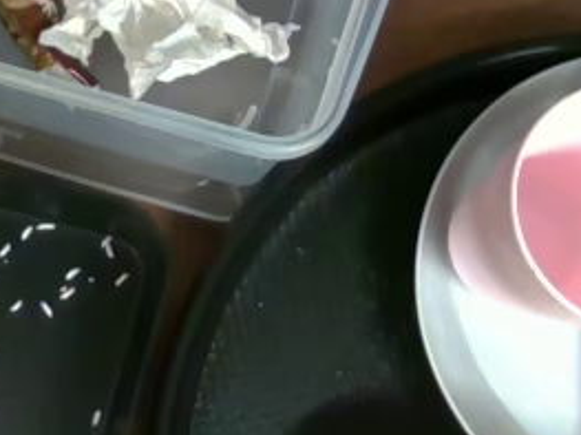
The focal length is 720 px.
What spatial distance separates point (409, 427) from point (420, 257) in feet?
0.225

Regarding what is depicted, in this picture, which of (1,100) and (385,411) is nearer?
(1,100)

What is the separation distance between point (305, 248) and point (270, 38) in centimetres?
8.6

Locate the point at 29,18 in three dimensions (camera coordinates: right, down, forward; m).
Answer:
(-0.104, -0.080, 0.275)

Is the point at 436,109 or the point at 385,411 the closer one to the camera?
the point at 385,411

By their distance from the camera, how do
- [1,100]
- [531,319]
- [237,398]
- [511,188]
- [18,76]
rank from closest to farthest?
[18,76] → [511,188] → [1,100] → [237,398] → [531,319]

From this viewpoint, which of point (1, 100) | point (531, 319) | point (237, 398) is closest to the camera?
point (1, 100)

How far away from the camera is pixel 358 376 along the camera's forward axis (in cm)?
29.8

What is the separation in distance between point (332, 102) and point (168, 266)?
11.0 cm

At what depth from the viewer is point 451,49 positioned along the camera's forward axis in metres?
0.335

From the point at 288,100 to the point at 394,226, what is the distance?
0.226ft

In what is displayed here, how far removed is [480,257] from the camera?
0.267 metres

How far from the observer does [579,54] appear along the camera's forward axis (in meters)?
0.322

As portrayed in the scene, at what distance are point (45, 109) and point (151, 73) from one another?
42 millimetres

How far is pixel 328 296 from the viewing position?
0.302 meters

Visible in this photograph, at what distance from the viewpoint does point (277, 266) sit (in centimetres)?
30.0

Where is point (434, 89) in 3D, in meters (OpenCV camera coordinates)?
(0.056, -0.052, 0.310)

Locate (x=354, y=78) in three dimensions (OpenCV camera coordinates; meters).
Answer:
(0.017, -0.039, 0.210)

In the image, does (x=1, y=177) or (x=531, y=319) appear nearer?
(x=1, y=177)

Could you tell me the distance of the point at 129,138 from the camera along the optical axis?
26.7cm

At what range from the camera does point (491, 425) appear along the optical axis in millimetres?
294

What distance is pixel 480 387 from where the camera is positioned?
0.301 metres

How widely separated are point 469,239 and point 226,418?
0.375 feet
